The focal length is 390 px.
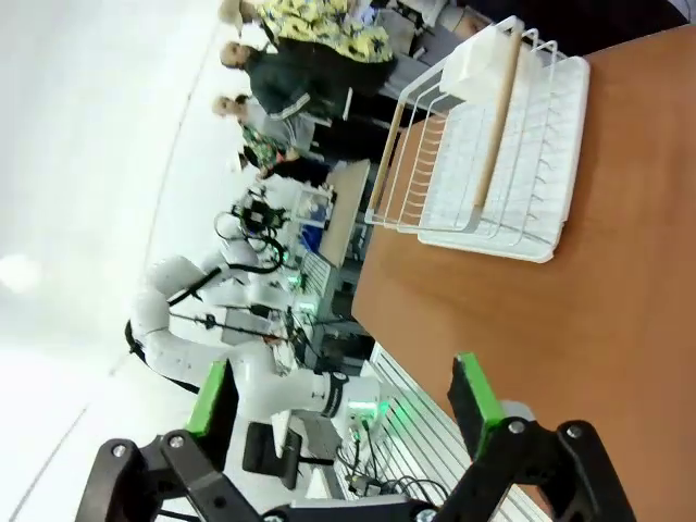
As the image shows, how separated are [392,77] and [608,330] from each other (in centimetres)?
193.0

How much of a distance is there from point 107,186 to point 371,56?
3.963 metres

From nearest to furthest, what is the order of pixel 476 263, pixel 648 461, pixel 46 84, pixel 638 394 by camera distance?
pixel 648 461, pixel 638 394, pixel 476 263, pixel 46 84

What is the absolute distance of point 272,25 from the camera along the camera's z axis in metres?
1.790

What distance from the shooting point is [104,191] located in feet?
13.900

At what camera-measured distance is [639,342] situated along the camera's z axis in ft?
1.035

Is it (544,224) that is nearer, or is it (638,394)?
(638,394)

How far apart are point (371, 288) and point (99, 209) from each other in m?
4.573

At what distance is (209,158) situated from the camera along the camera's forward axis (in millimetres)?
4632

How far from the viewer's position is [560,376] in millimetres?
410

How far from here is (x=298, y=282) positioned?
279.4cm

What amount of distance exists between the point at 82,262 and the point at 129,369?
1.514 metres

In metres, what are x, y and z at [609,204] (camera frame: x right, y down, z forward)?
(0.312, -0.076, 0.392)

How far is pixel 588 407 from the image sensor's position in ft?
1.167

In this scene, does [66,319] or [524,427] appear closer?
[524,427]

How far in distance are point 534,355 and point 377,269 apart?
63.4cm

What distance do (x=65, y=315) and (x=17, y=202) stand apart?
1.660m

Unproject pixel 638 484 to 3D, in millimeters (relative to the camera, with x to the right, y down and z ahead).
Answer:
(279, 207, 259)

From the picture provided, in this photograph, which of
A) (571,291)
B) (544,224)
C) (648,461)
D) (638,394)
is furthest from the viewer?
(544,224)

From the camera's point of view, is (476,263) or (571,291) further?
(476,263)

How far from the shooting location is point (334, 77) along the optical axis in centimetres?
212.2

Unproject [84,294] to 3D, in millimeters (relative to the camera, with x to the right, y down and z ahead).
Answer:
(-3451, 334, 4345)

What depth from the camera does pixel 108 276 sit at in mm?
4437
